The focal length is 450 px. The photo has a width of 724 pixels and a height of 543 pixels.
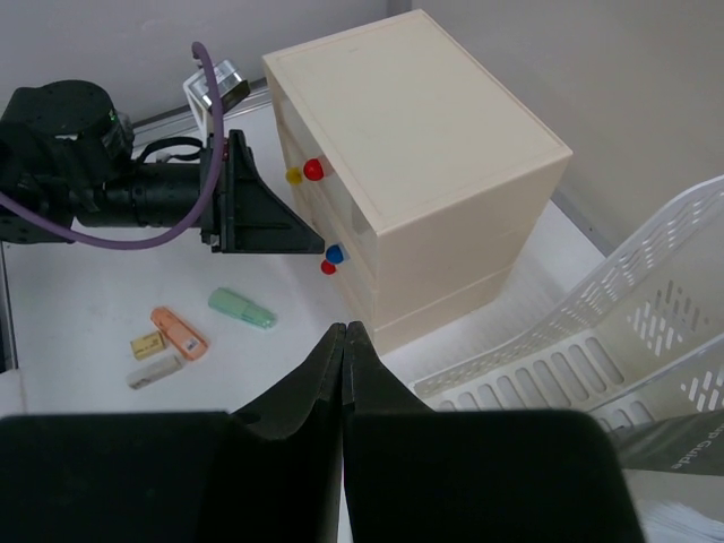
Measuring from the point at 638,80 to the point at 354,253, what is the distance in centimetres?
36.0

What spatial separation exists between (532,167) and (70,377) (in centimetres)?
52.2

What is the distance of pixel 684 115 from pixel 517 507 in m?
0.538

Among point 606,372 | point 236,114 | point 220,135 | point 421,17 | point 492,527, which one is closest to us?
point 492,527

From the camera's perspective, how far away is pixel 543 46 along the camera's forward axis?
56.3 centimetres

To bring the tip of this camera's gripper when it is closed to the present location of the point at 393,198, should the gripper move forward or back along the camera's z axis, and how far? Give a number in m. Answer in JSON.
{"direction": "forward", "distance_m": 0.167}

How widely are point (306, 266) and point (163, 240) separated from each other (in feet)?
0.758

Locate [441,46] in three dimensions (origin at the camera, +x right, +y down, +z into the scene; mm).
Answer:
(71, -209, 408)

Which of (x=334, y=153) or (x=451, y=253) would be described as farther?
(x=451, y=253)

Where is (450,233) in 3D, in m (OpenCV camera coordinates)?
(0.067, -0.032, 0.344)

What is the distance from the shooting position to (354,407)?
7.9 cm

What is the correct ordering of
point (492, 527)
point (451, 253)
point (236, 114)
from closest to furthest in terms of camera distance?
point (492, 527) < point (451, 253) < point (236, 114)

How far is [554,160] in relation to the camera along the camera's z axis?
332 mm

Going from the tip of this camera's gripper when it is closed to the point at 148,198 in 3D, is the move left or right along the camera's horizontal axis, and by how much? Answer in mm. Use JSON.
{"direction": "left", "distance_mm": 166}

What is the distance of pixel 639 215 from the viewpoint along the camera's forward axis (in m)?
0.534

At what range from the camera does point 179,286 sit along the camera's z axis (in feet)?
1.822

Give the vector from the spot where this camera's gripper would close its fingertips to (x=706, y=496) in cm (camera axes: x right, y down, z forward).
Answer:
(17.7, 9.2, 7.3)

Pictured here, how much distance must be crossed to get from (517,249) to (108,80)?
0.690 metres

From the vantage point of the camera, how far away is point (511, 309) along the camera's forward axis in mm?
538

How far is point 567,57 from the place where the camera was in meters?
0.536

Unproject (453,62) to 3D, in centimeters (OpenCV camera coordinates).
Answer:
(7.9, -18.9, 39.6)

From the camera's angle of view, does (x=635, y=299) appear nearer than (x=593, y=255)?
Yes

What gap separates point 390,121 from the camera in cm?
35.8

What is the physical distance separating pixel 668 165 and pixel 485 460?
1.840 feet

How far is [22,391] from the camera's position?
48.7 centimetres

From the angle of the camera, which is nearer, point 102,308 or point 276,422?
point 276,422

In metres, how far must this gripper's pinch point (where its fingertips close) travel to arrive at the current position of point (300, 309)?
0.398
